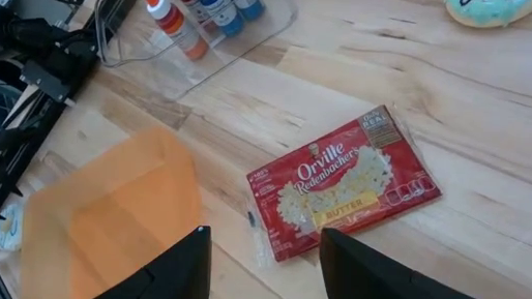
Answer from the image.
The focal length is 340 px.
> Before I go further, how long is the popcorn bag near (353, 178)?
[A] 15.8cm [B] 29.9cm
A
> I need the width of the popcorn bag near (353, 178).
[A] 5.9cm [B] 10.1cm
B
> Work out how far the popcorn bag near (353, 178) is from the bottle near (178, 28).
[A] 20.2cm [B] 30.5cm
B
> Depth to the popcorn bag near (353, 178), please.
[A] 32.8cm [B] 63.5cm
A
